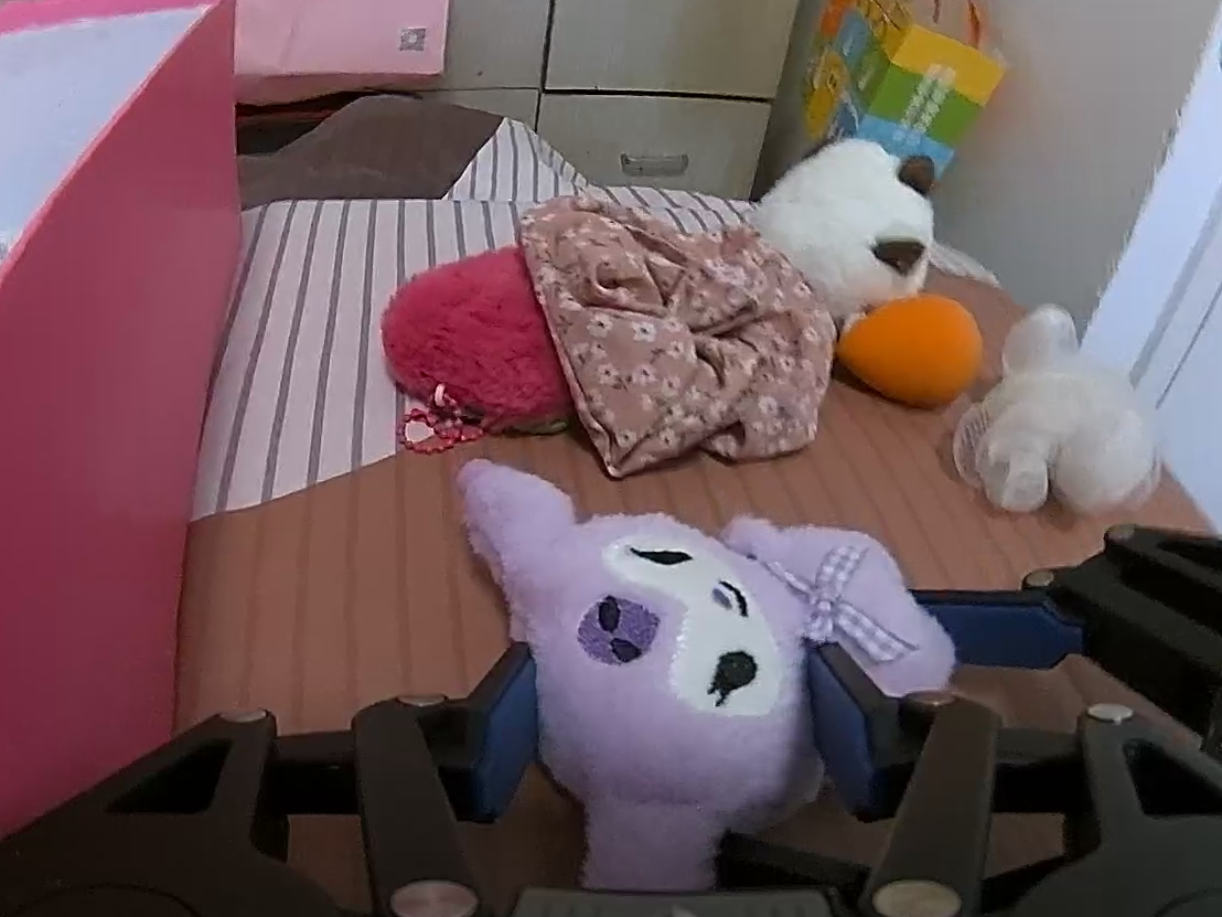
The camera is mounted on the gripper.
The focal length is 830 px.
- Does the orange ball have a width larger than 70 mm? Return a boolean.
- False
